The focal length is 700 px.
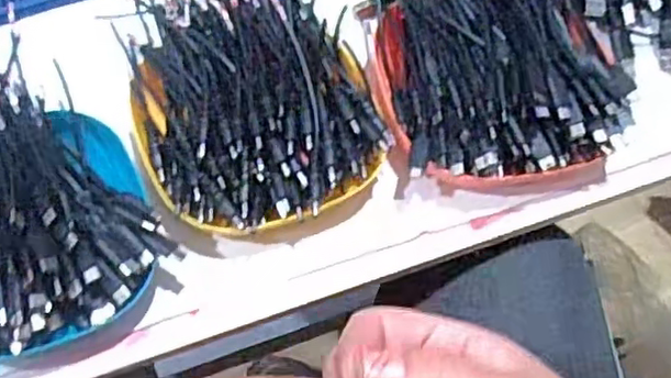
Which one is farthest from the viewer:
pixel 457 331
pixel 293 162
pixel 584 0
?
pixel 584 0

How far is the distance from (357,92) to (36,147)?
0.598ft

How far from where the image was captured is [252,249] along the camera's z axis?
398 mm

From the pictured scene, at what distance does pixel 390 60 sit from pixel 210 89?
113mm

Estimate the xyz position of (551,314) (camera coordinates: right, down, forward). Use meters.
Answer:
(0.126, 0.076, 0.449)

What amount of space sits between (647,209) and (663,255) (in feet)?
0.215

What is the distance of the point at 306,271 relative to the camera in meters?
0.396

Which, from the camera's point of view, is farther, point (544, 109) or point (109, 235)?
point (544, 109)

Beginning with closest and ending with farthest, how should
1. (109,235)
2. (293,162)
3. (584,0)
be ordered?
(109,235)
(293,162)
(584,0)

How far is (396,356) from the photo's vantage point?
27.0 cm

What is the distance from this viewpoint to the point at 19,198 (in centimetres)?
33.0

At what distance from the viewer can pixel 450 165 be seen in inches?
15.80

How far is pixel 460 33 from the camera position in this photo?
42.2 centimetres

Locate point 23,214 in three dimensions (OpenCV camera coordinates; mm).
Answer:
(-155, 13, 325)

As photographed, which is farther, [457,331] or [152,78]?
[152,78]

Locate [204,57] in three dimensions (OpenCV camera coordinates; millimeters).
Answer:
(-77, -77, 401)

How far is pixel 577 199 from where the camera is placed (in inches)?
17.57

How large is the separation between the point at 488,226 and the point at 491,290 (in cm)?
4.6

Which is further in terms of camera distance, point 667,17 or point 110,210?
point 667,17

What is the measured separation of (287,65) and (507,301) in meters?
0.197

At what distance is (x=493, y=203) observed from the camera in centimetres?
43.5

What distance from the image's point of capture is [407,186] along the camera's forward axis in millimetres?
430

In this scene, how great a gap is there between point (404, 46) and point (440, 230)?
0.367ft
